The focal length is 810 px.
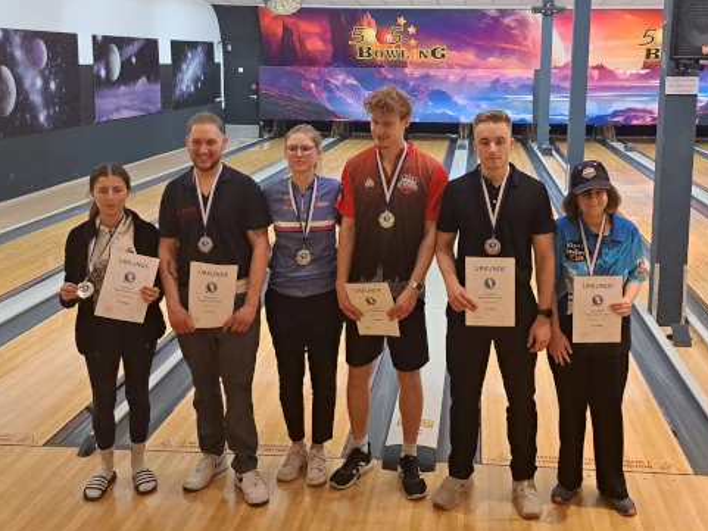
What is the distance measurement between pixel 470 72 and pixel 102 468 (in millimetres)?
15352

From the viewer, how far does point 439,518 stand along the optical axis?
9.99 feet

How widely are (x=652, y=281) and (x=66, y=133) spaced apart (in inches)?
331

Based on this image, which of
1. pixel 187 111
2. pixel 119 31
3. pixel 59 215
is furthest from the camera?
pixel 187 111

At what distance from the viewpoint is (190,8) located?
632 inches

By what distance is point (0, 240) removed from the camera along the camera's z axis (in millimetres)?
7806

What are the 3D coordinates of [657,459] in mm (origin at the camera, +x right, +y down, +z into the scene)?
(1320, 842, 3482)

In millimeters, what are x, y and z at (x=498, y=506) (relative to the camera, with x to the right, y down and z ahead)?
(551, 911, 3101)

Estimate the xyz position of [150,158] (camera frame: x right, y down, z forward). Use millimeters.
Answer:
(-3482, -1872, 14136)

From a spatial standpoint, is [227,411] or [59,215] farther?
[59,215]

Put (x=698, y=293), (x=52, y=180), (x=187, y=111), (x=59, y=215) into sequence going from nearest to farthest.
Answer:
1. (x=698, y=293)
2. (x=59, y=215)
3. (x=52, y=180)
4. (x=187, y=111)

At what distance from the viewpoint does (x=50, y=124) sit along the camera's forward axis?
417 inches

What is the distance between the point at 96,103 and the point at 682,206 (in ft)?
30.7

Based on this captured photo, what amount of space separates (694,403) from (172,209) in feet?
9.03

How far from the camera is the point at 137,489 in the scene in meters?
3.27

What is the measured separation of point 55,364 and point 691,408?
3.48 m

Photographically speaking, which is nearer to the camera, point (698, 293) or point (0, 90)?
point (698, 293)

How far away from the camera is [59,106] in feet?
35.5

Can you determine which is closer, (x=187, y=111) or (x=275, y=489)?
(x=275, y=489)

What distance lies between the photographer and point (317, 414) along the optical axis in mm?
3243

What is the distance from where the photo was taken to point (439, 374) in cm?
462

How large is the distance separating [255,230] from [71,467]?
1.37 m

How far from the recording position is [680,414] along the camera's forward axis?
3.95 m
